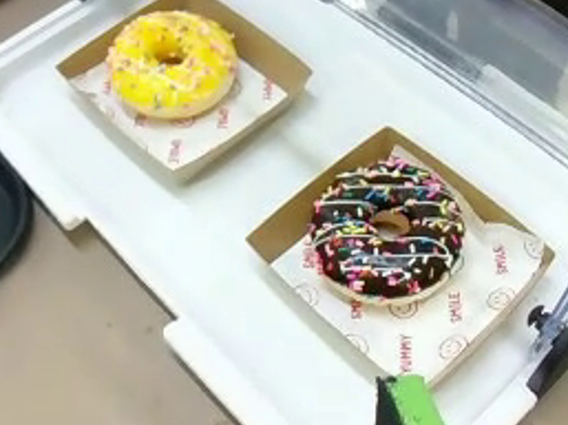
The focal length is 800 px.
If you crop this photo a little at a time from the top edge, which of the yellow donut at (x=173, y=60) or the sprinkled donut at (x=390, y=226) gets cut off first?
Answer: the yellow donut
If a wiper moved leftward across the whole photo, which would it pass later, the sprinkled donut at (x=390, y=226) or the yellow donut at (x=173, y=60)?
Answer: the yellow donut
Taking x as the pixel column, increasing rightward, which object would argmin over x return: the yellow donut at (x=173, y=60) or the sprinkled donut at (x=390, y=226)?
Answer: the yellow donut
